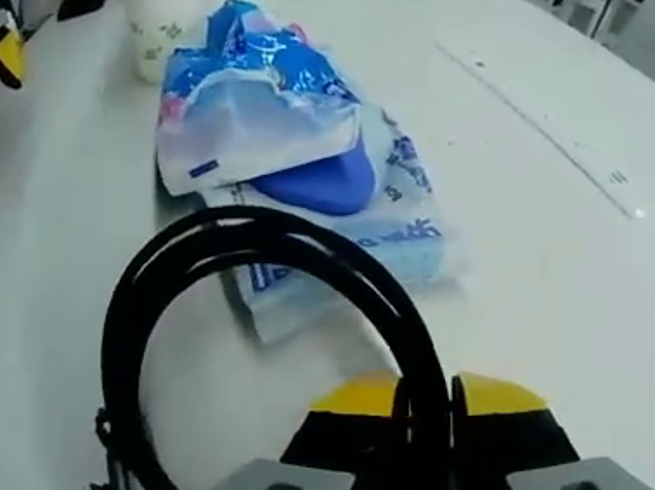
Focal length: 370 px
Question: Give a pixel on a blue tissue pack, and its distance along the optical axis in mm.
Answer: (x=278, y=130), 158mm

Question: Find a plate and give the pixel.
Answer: I can't spot any plate.

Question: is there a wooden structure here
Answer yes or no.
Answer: no

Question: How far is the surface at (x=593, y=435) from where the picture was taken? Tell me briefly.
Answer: The estimated depth of the surface at (x=593, y=435) from the camera is 119mm.

